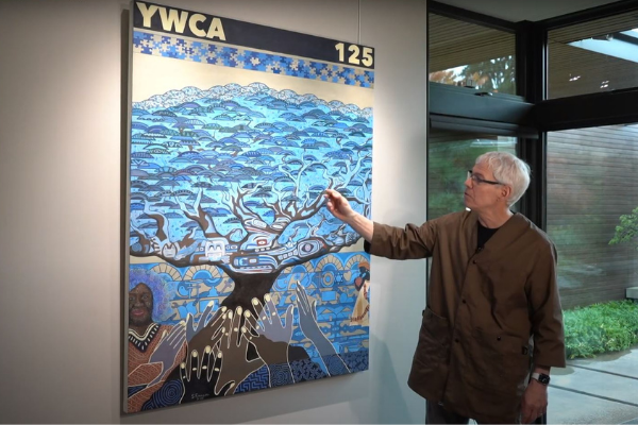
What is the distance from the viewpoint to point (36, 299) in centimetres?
219

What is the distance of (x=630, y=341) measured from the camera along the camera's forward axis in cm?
352

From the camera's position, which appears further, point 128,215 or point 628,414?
point 628,414

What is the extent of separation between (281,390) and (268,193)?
0.86 metres

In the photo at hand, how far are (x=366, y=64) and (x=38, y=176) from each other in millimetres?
1517

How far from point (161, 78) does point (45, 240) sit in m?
0.73

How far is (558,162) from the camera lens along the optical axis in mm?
3770

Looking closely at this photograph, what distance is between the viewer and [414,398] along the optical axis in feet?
10.4

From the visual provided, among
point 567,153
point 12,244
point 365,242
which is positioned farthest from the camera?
point 567,153

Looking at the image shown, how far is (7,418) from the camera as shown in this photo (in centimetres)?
216

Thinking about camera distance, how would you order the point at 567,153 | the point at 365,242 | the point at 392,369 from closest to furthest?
the point at 365,242 < the point at 392,369 < the point at 567,153

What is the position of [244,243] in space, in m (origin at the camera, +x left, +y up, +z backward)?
(0.31, -0.13, -2.57)

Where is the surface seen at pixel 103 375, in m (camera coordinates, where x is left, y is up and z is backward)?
(0.80, -0.60, -2.32)

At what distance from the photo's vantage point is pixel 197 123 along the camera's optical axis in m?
2.45

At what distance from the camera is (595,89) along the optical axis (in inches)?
138

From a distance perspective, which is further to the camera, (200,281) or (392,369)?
(392,369)

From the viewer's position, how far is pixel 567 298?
3719 mm

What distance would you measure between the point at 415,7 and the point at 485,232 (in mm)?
1328

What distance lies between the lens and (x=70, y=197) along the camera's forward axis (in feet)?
7.36

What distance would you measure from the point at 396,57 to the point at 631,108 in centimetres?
131

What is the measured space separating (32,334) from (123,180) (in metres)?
0.63

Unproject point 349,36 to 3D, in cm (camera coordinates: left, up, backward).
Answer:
(-14, 82, -293)

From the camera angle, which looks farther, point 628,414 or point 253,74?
point 628,414
